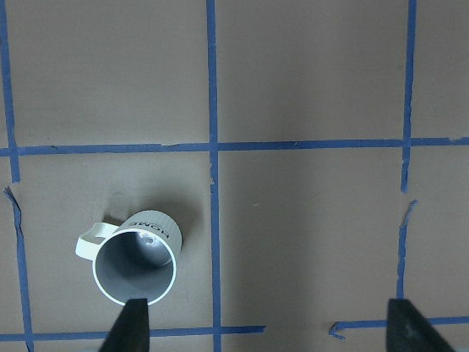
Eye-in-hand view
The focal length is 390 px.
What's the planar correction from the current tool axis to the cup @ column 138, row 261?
Left by 0.136 m, down by 0.096 m.

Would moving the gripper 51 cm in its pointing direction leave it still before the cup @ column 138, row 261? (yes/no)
No.

